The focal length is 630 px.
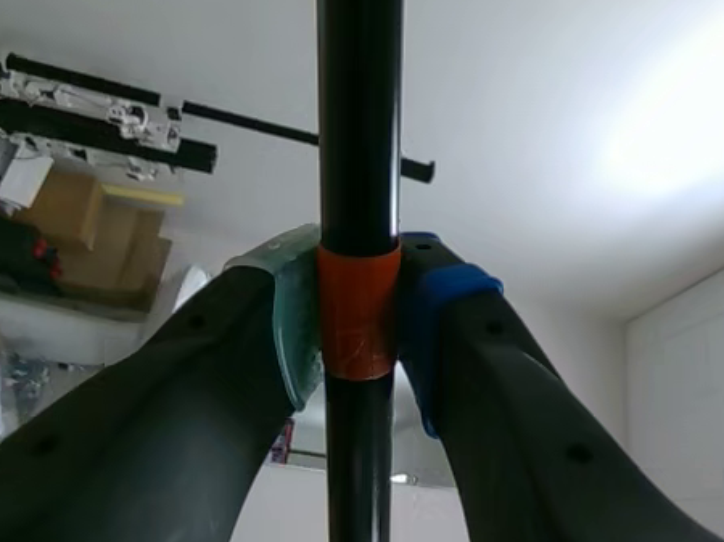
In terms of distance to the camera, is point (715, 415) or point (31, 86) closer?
point (31, 86)

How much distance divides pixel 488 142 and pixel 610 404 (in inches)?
49.84

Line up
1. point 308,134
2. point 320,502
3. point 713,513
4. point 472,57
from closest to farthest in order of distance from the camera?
point 308,134, point 472,57, point 713,513, point 320,502

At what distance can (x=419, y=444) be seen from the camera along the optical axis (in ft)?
7.416

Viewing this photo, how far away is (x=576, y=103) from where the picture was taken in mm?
1410

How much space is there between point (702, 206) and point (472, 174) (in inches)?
25.70

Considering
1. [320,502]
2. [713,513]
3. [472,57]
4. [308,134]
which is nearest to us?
[308,134]

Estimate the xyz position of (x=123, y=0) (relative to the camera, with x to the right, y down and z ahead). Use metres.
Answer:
(-0.505, -0.574, 1.348)

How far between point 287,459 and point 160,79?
4.294ft

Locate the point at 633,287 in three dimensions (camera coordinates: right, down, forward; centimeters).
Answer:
(95.9, 5.9, 215.3)

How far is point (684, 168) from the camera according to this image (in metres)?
1.536

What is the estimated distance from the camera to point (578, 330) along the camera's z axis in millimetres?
2422

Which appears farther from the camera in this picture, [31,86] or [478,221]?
[478,221]

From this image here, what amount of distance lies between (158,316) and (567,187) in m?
1.233

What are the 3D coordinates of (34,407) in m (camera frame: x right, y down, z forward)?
(-0.937, 0.391, 1.922)

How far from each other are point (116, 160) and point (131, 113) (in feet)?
0.768

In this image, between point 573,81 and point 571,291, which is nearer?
point 573,81

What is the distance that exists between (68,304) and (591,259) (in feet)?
5.679

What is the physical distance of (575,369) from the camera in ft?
7.755

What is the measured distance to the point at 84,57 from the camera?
1.537 m

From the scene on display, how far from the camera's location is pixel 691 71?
125.7 centimetres

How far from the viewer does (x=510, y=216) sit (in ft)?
6.216

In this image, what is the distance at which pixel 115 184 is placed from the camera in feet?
6.638
